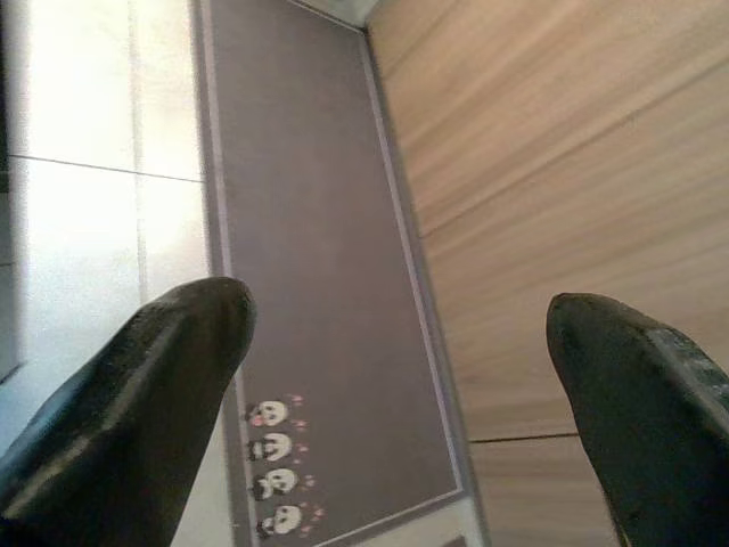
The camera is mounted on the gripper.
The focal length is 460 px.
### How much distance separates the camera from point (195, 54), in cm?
It's roughly 87.1 cm from the lens.

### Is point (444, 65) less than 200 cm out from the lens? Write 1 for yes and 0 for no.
1

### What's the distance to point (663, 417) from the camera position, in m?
It's roughly 0.067 m from the lens.

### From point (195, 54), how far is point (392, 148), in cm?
approx 42.3 cm

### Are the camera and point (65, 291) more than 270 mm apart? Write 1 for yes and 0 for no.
1

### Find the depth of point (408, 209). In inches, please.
About 37.0 in from the camera.

